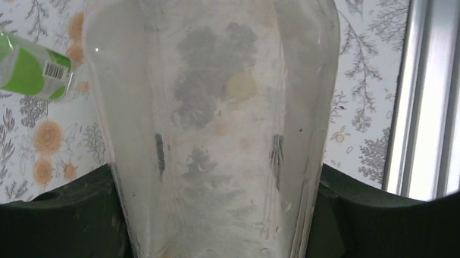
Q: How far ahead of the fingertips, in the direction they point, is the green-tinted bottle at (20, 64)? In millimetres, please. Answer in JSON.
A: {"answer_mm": 124}
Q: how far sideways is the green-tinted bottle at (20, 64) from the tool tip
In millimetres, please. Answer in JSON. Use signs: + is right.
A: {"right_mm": -187}
